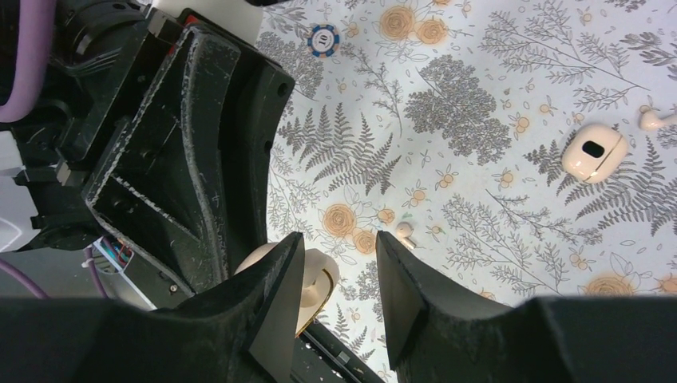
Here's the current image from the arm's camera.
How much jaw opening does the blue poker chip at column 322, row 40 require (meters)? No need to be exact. ~0.04 meters
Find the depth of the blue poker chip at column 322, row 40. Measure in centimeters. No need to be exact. ~42 centimeters
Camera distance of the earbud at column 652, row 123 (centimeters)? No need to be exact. ~33 centimeters
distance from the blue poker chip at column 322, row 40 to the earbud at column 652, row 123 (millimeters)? ~353 millimeters
